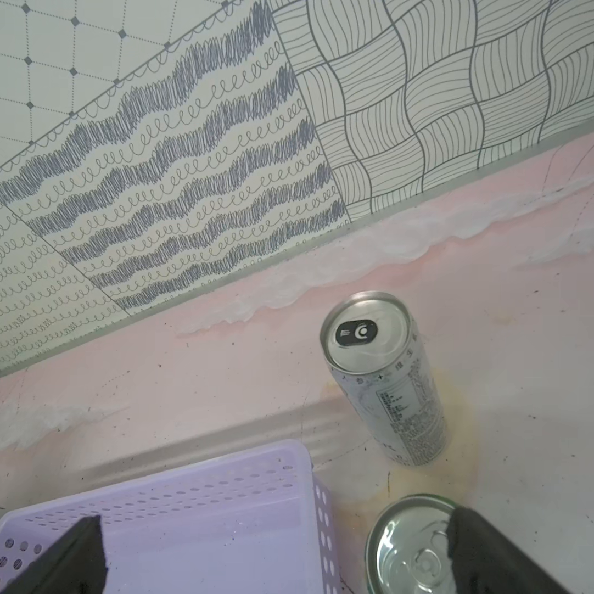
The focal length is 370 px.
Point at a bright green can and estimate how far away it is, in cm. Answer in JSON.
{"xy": [412, 586], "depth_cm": 16.5}
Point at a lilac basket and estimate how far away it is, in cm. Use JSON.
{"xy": [218, 531], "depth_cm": 34.3}
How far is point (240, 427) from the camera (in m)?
0.40
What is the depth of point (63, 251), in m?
0.56
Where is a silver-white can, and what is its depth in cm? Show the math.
Pixel: (371, 339)
Edge pixels: (347, 395), (427, 363)
Apparent size = sqrt((427 - 347)^2 + (395 - 363)^2) = 86 px
Actual size ≈ 4.9 cm
Distance = focal length * actual size / apparent size = 370 * 4.9 / 86 = 21.1 cm
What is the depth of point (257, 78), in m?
0.40
